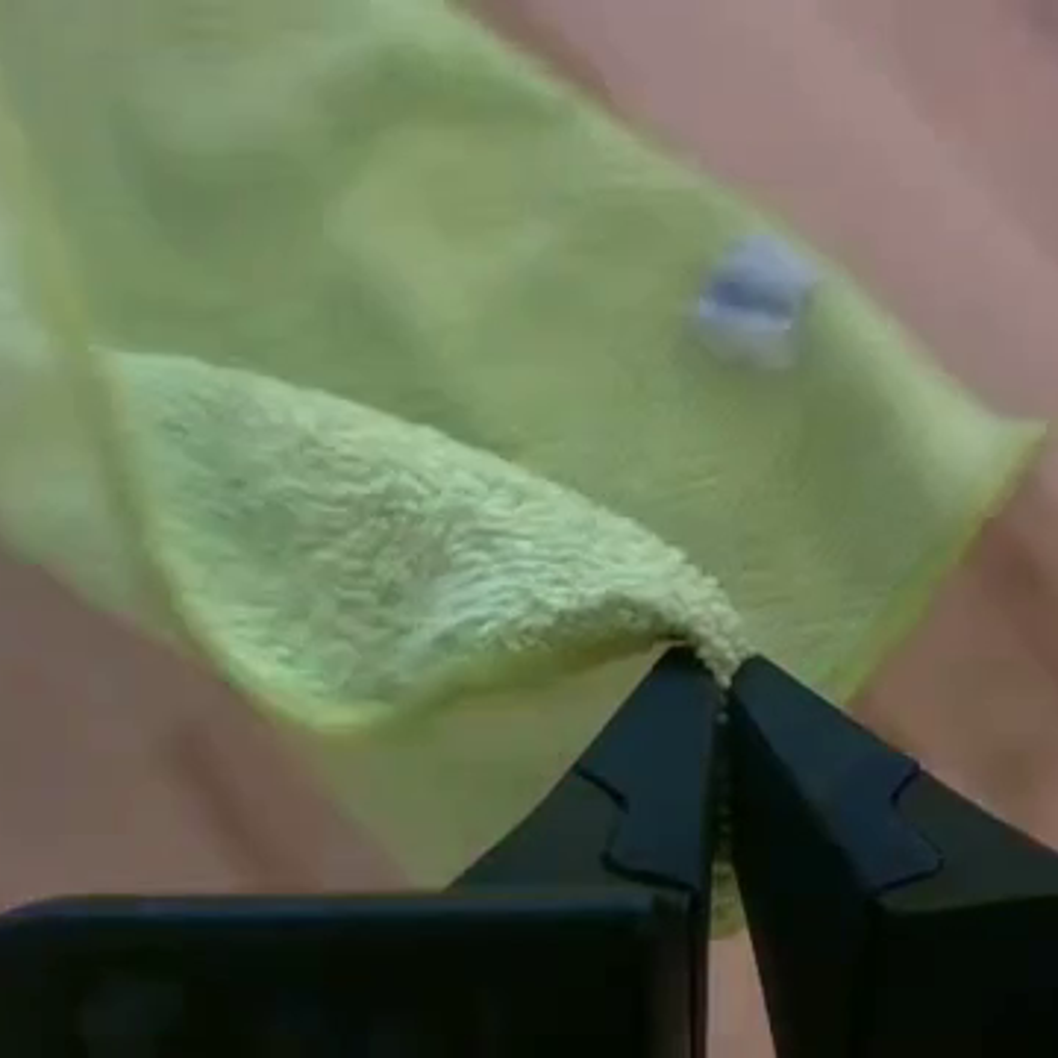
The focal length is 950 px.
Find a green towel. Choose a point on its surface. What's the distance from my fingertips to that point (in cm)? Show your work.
Where the fingertips would meet: at (739, 690), depth ≈ 10.9 cm
Green towel: at (354, 362), depth ≈ 20.0 cm
Forward = object depth - fingertip depth = 20.0 - 10.9 = 9.1 cm
Right of the fingertips ≈ -7.2 cm
Down from the fingertips ≈ -5.3 cm
Distance = √(forward² + right² + down²) = √(9.1² + (-7.2)² + (-5.3)²) = 12.8 cm
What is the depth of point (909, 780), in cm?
7.4
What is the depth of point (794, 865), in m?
0.078
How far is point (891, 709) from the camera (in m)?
0.192
